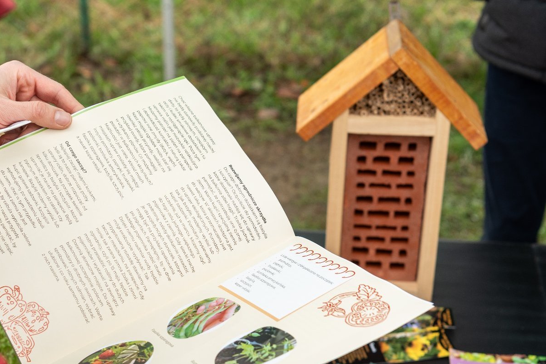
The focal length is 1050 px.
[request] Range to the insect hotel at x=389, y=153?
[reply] ~55.1 in
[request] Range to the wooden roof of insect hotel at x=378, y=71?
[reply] ~52.2 in
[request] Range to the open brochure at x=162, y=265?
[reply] ~43.8 in
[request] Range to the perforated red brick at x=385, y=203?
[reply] ~56.6 in
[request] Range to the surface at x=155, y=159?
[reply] ~45.6 in
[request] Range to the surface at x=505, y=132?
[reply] ~74.7 in
